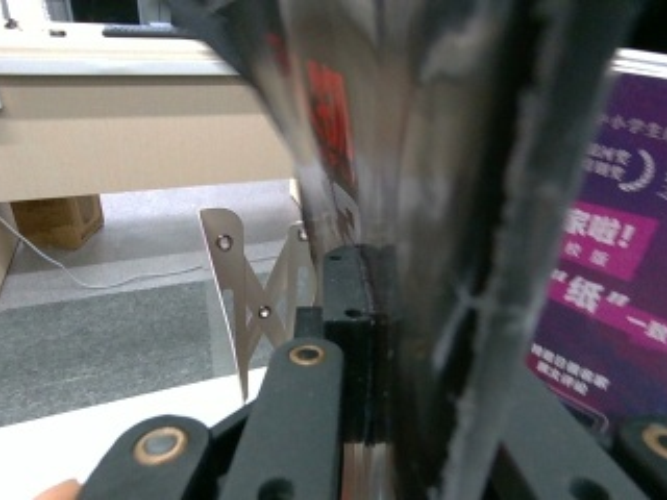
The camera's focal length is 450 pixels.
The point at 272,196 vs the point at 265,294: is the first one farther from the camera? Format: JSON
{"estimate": true}
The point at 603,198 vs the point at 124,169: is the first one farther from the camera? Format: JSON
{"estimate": false}
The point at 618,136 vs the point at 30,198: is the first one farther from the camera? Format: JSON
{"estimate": false}
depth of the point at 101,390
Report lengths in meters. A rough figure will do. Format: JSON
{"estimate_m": 1.16}
